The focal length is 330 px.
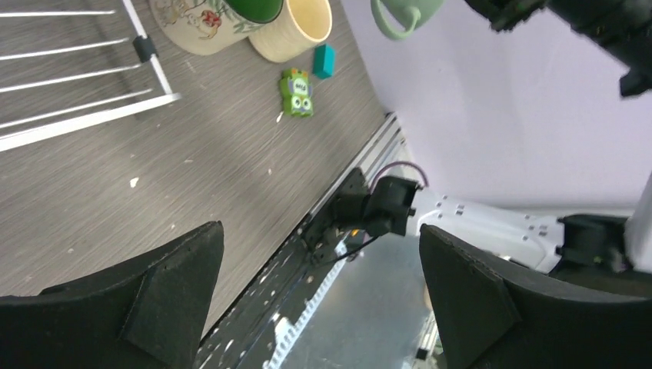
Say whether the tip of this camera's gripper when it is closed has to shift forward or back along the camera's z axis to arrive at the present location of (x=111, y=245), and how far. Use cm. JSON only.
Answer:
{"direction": "forward", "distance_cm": 17.4}

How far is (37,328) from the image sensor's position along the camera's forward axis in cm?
5.4

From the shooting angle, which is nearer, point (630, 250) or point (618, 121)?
point (630, 250)

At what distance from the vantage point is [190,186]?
15.36 inches

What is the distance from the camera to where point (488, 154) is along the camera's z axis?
2.407 ft

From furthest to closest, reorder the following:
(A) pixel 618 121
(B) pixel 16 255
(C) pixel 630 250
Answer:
(A) pixel 618 121 > (C) pixel 630 250 > (B) pixel 16 255

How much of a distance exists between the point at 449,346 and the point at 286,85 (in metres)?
0.45

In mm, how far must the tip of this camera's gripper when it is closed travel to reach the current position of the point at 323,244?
410

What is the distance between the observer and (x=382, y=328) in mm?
699

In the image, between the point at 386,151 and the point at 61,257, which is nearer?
the point at 61,257

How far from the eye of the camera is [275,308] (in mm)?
479

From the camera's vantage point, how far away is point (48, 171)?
28.9 cm

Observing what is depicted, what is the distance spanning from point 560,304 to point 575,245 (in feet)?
1.45

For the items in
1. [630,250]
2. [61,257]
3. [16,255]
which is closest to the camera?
[16,255]

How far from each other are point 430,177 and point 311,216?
1.415 feet

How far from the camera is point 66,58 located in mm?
303

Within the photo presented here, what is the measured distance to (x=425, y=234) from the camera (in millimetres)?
138

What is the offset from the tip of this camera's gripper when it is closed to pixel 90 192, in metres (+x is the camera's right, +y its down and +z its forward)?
(-0.221, -0.012, 0.163)

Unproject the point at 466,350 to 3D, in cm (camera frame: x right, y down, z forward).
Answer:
(4.2, 4.9, 9.8)

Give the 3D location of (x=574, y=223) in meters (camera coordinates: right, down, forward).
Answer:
(0.318, 0.047, 0.419)

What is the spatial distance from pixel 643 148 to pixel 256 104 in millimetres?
667

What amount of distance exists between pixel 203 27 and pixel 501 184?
0.70 meters

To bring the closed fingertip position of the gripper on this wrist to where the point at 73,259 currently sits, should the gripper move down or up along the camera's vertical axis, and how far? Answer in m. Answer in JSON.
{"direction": "down", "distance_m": 0.049}

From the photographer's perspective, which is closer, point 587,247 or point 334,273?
point 587,247

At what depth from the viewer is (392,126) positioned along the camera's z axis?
0.78 meters

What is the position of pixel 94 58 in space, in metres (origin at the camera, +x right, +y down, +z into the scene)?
(-0.225, -0.124, 0.320)

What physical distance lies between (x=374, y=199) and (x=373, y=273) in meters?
0.24
